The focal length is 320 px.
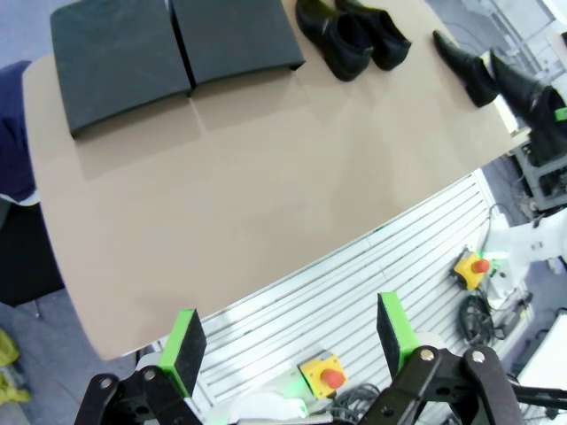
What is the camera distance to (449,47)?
0.765 m

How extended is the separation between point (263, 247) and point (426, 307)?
49.6cm

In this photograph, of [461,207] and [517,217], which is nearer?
[461,207]

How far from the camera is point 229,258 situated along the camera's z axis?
0.508 metres

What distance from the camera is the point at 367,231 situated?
592mm

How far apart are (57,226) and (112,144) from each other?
16.7cm

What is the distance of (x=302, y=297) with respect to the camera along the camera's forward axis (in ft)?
2.201

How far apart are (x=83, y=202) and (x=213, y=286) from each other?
25.6cm

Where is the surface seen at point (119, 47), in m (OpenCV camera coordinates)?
(-0.276, -0.282, 0.430)

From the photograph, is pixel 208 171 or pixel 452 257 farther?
pixel 452 257

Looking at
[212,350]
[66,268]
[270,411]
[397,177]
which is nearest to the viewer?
[66,268]

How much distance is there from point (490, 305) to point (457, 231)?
255 millimetres

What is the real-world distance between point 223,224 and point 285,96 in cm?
28.4

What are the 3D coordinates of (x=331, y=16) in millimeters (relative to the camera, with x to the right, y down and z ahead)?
(96, -425, 584)

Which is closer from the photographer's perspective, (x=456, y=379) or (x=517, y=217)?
(x=456, y=379)

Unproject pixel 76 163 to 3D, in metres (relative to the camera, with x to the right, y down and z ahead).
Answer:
(-0.355, -0.092, 0.460)

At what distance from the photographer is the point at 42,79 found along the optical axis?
459 mm

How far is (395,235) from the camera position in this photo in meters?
0.771

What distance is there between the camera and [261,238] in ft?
1.743

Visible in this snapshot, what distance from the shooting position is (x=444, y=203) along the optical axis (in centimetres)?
84.4

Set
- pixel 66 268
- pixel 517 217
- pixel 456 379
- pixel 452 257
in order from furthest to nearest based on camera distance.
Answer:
pixel 517 217
pixel 452 257
pixel 66 268
pixel 456 379

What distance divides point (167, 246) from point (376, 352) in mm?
525

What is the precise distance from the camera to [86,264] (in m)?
0.437
